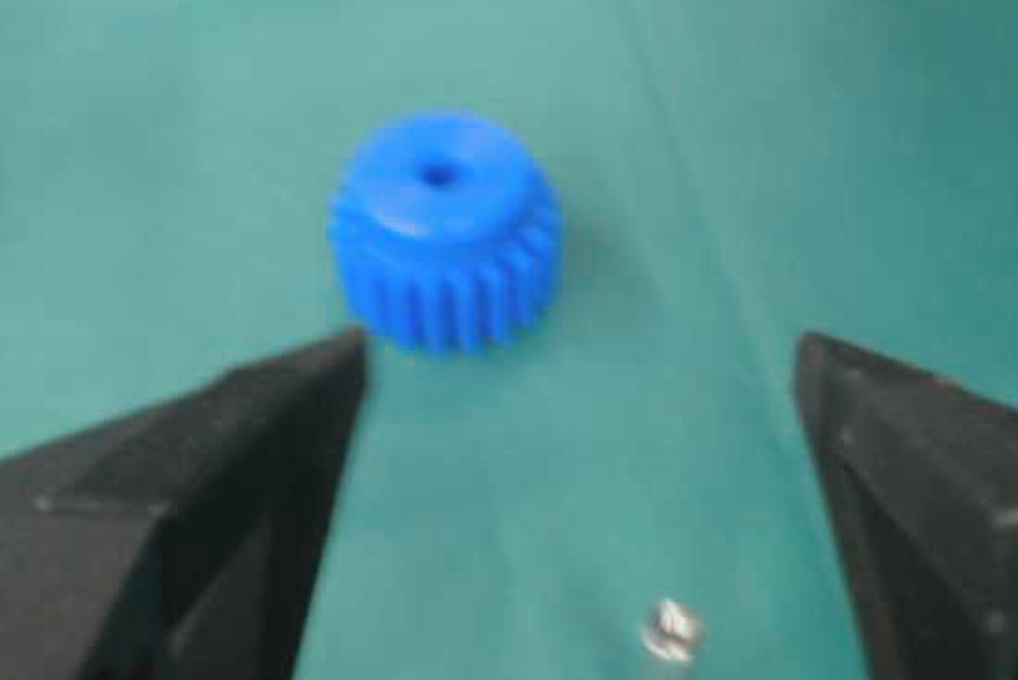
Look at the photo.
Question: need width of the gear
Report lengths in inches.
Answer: ~2.6 inches.

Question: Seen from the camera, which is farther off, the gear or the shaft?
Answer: The gear.

